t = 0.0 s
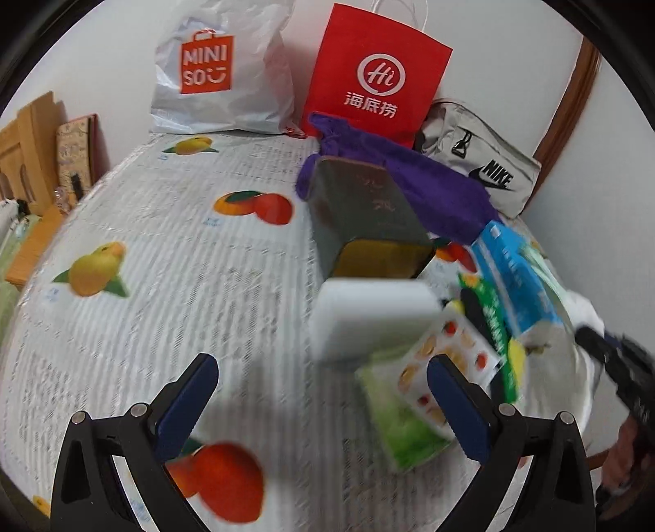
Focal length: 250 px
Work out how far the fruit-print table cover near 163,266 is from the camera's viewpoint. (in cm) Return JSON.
{"value_cm": 17.5}
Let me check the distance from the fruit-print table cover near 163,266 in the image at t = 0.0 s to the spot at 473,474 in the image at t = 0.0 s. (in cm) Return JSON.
{"value_cm": 30.4}
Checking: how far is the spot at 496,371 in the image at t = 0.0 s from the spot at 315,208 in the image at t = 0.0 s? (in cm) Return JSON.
{"value_cm": 20.3}
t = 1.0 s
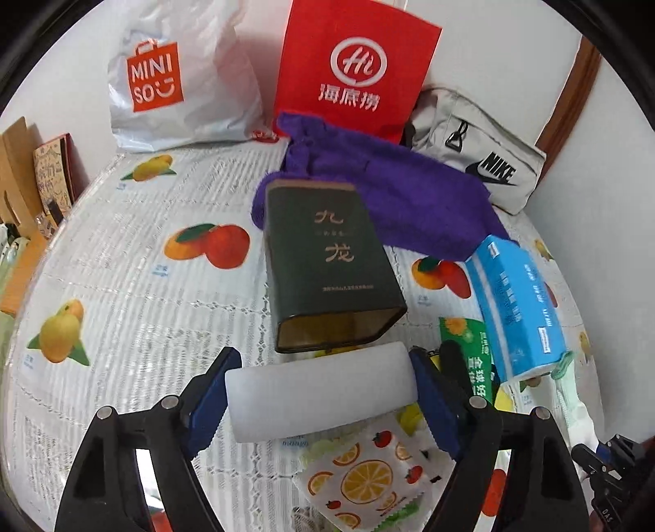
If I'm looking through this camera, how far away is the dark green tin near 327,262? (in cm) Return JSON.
{"value_cm": 15.0}
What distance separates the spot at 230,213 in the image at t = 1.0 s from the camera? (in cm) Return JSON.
{"value_cm": 24.1}
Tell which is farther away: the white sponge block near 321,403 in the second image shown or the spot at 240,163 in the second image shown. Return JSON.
{"value": "spot at 240,163 in the second image shown"}
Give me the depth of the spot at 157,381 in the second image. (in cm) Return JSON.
{"value_cm": 14.0}
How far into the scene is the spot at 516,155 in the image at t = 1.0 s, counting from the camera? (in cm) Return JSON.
{"value_cm": 35.0}
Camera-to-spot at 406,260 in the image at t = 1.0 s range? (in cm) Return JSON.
{"value_cm": 25.8}
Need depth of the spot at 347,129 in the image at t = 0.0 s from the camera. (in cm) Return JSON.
{"value_cm": 38.0}
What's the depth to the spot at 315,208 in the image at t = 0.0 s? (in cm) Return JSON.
{"value_cm": 22.6}
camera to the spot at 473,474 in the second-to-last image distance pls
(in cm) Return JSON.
{"value_cm": 12.9}
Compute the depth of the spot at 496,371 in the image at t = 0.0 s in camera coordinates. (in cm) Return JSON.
{"value_cm": 13.4}
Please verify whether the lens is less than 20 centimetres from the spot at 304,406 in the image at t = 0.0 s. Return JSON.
{"value": true}
